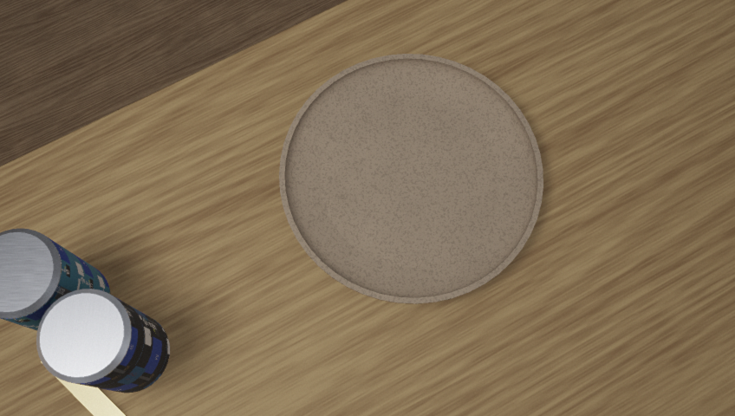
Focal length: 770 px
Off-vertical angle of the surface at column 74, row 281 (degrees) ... 0
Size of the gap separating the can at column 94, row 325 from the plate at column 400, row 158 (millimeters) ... 135
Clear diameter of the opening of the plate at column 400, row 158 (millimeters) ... 224
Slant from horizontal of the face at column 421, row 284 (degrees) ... 20
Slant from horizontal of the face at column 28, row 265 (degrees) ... 0
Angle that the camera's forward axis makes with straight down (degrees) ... 17
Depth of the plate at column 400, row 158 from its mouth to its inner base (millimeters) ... 18
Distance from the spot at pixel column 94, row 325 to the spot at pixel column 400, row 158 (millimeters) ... 304
